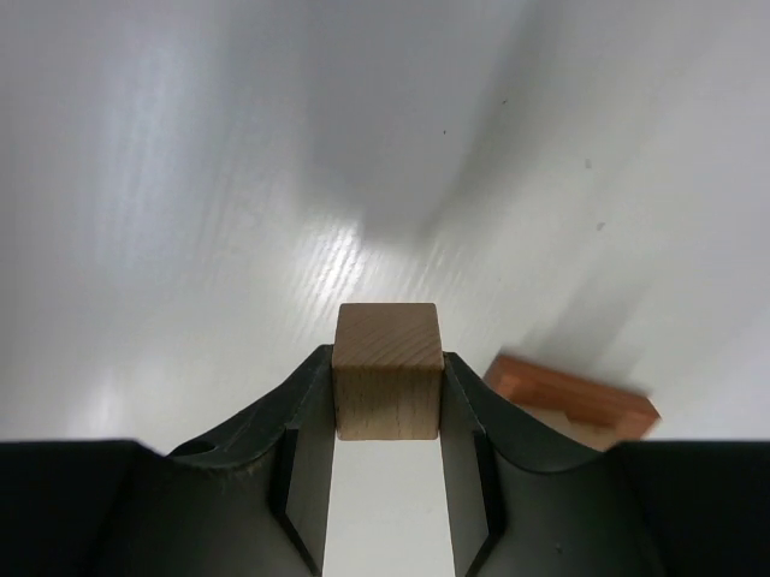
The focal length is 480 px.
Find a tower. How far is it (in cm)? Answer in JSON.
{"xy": [574, 400], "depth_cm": 22.4}
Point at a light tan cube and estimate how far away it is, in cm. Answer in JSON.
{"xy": [388, 349], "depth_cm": 12.7}
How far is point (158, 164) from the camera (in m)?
0.17
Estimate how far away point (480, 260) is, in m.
0.20
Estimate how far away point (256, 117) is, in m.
0.17
